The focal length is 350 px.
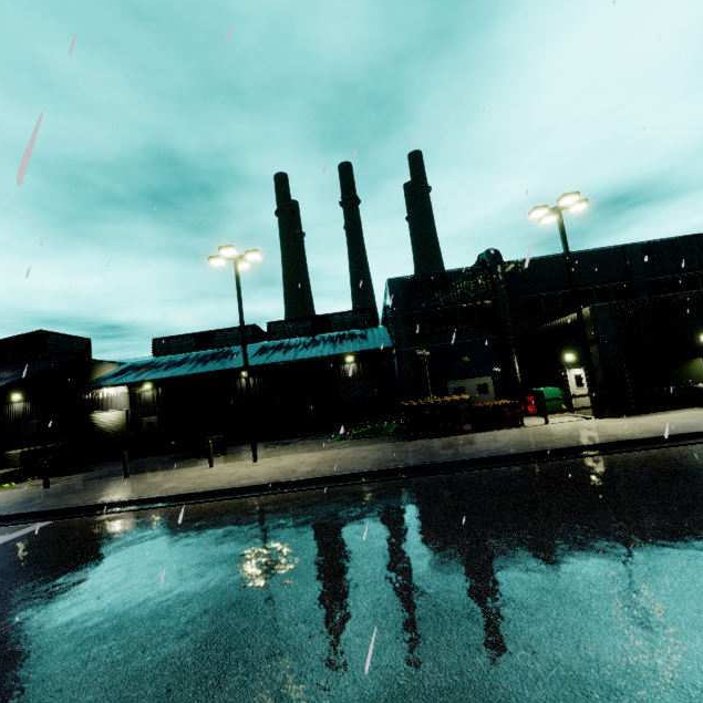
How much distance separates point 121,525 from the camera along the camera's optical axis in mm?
9914

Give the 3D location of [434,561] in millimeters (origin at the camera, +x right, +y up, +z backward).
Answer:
(1325, -3375, -5654)

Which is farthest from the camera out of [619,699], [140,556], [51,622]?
[140,556]

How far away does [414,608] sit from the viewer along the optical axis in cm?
454

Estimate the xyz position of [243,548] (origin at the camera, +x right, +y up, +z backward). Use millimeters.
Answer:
(-2208, -4020, -7180)

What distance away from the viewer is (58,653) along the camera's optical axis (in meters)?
4.56

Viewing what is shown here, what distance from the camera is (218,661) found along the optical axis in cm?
404

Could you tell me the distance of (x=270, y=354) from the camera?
28.2 meters

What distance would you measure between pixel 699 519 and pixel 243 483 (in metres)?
11.4

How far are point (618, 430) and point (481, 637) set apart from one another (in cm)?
1200

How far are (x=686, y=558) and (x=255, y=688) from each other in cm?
575

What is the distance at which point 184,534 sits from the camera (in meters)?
8.50

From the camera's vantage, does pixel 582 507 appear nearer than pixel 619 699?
No

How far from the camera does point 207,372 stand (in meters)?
26.1

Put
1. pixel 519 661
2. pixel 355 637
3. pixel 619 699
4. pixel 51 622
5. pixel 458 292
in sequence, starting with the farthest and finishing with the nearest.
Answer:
pixel 458 292
pixel 51 622
pixel 355 637
pixel 519 661
pixel 619 699

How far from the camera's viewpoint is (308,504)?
9591mm

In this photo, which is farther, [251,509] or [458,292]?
[458,292]

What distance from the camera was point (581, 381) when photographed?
1760 cm

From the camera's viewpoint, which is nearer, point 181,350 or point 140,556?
point 140,556

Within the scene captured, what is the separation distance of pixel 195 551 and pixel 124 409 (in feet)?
97.4

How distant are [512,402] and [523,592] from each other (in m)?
13.0

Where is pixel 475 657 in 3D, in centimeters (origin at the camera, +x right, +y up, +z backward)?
(127, -314, -363)

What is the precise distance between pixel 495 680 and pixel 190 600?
4.44 metres
